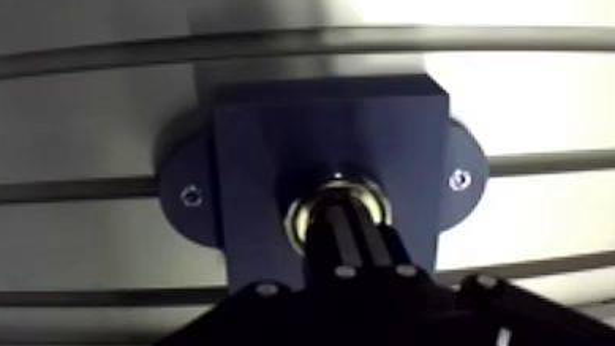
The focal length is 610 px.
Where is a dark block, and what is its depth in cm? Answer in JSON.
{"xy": [261, 146], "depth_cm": 18.9}
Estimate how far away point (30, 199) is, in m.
0.227
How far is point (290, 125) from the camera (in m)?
0.186
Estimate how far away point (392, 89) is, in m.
0.188
